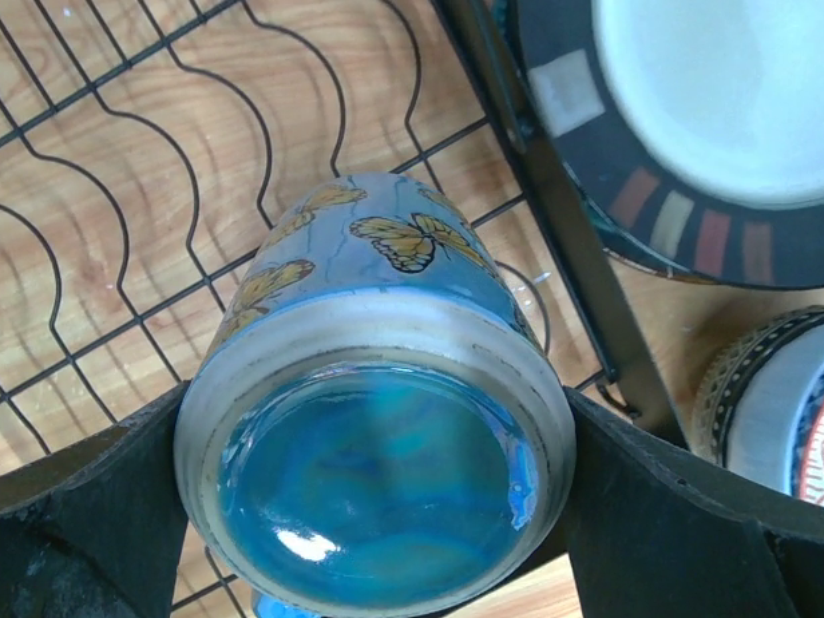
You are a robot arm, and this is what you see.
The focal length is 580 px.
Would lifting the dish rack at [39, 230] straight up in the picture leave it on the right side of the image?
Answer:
No
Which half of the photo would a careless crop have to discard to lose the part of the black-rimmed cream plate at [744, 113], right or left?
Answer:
Right
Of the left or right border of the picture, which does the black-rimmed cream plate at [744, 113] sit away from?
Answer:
Left
